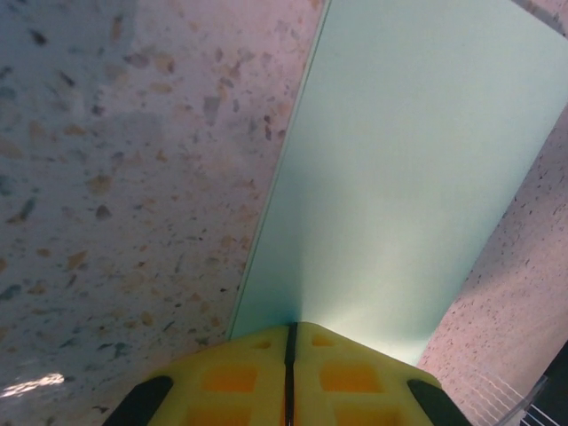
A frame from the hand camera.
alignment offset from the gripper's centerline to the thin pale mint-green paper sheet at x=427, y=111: Right: 3 centimeters, up: 6 centimeters
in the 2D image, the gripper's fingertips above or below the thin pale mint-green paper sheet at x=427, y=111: Below
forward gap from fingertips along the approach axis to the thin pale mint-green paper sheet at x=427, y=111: 2 centimeters
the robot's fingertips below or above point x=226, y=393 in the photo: Above
